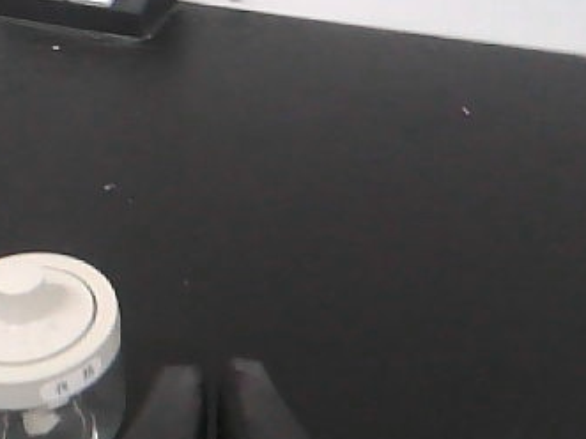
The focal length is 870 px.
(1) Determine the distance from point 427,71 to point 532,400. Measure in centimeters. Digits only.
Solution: 34.9
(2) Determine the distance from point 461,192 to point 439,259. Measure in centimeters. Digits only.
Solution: 7.6
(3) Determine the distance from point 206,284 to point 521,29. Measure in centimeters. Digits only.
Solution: 41.4
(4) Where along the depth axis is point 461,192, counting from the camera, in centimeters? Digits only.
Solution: 60.2
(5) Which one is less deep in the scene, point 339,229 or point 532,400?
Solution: point 532,400
